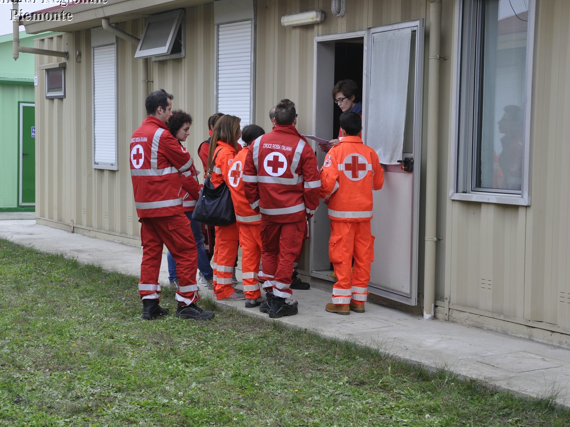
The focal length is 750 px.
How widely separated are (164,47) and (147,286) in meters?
4.64

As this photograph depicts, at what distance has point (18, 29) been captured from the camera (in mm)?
12848

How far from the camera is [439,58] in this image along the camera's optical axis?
21.5 ft

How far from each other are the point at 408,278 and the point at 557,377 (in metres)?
2.15

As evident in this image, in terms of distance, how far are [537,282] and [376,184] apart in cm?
173

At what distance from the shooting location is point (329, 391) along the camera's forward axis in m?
4.74

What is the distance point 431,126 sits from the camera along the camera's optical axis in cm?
658

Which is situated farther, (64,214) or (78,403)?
(64,214)

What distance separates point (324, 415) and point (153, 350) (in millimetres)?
1759

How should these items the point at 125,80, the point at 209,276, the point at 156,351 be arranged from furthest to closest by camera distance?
the point at 125,80 > the point at 209,276 > the point at 156,351

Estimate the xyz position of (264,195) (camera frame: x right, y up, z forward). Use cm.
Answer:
(-18, 16, 661)

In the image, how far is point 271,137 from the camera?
259 inches

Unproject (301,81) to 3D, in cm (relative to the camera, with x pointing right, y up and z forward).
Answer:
(18, 144, 828)

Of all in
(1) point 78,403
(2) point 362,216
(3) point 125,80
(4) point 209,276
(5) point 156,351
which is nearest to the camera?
(1) point 78,403

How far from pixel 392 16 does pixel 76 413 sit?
4.63m

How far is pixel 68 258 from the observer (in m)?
9.71

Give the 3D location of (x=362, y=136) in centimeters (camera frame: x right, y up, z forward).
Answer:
(76, 76, 742)

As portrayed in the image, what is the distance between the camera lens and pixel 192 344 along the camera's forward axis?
581 centimetres

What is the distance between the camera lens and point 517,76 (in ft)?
20.1

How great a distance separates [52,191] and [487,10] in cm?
956

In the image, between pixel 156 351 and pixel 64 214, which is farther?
pixel 64 214

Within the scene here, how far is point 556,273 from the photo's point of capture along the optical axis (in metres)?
5.71

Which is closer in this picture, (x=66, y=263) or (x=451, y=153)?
(x=451, y=153)
